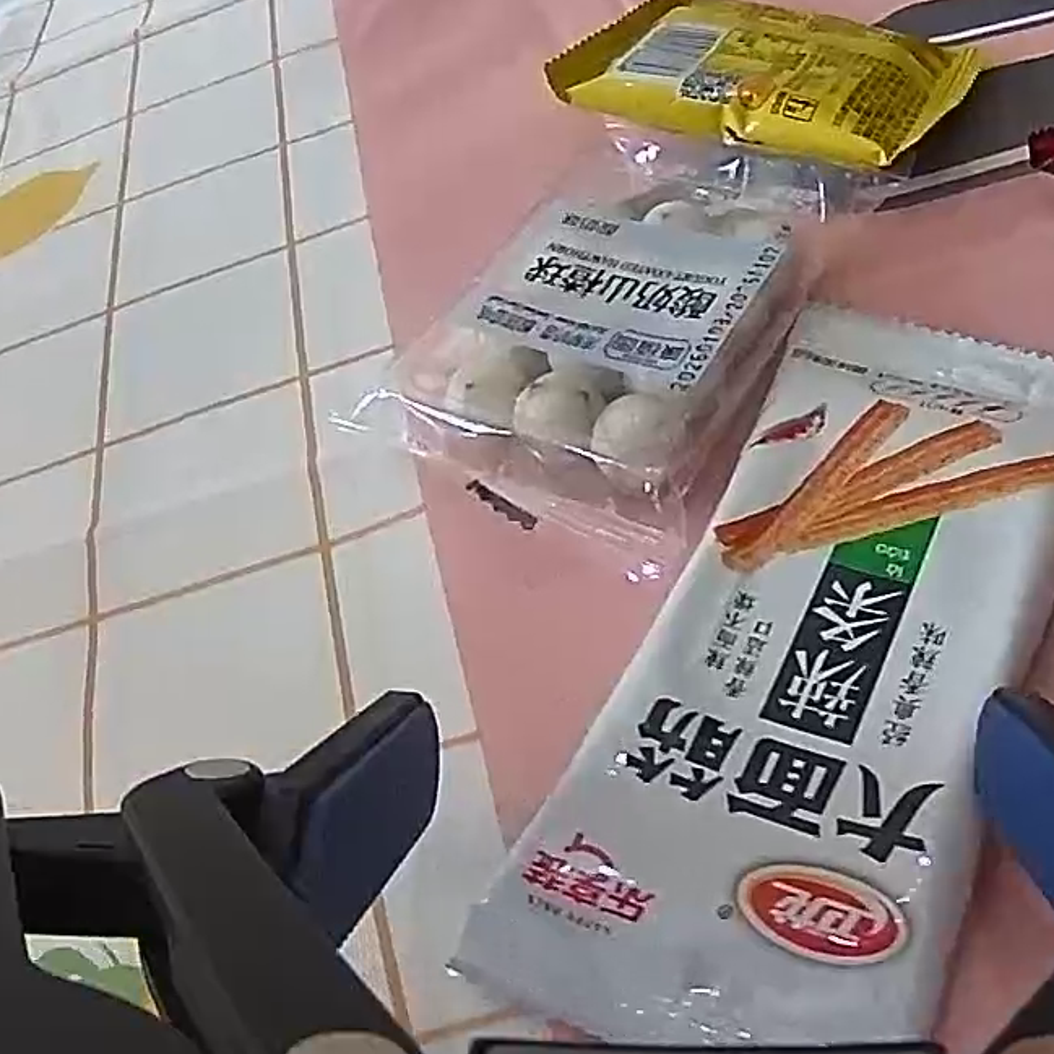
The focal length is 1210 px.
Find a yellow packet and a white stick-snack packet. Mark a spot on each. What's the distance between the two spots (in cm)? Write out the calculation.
Yellow packet: at (705, 69), depth ~ 26.5 cm
White stick-snack packet: at (751, 853), depth ~ 15.4 cm
Difference in the image plane ~ 13.7 cm
Depth difference = 26.5 - 15.4 = 11.1 cm
Straight-line distance = sqrt(difference in the image plane**2 + depth difference**2) = sqrt(13.7**2 + 11.1**2) = 17.6 cm
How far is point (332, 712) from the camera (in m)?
0.19
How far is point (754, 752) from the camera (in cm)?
16.4
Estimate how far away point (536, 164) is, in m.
0.29
